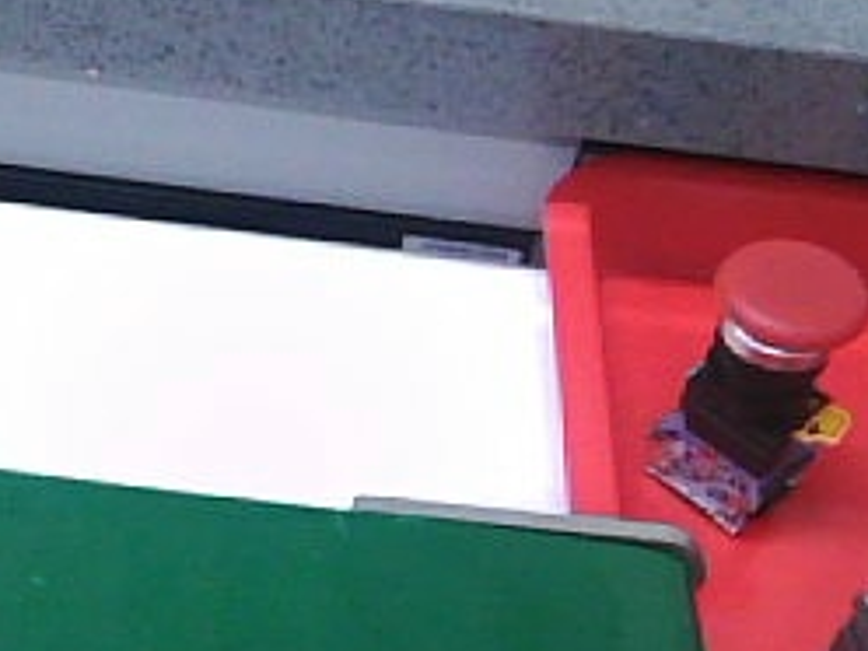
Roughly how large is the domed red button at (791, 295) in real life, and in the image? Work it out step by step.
True span ≈ 3.6 cm
Opposite edges: (719, 295), (866, 295)
Apparent span = 866 - 719 = 147 px
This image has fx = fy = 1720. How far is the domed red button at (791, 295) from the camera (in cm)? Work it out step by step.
Distance = focal length * true span / apparent span = 1720 * 3.6 / 147 = 42.1 cm
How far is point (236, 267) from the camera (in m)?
0.54
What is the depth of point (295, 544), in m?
0.37
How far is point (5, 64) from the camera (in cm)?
50.1
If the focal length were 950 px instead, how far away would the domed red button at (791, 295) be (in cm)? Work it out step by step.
Distance = focal length * true span / apparent span = 950 * 3.6 / 147 = 23.3 cm
